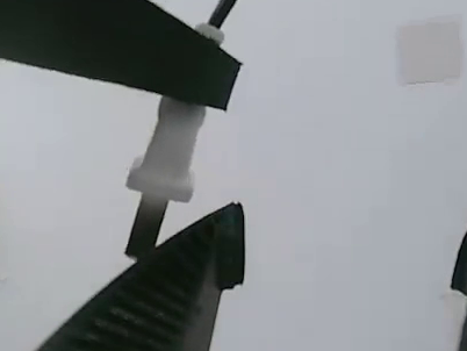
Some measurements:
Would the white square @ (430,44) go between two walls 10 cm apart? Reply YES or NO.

YES.

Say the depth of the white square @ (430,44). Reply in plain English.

Measured from the camera, the white square @ (430,44) is 45.9 cm away.

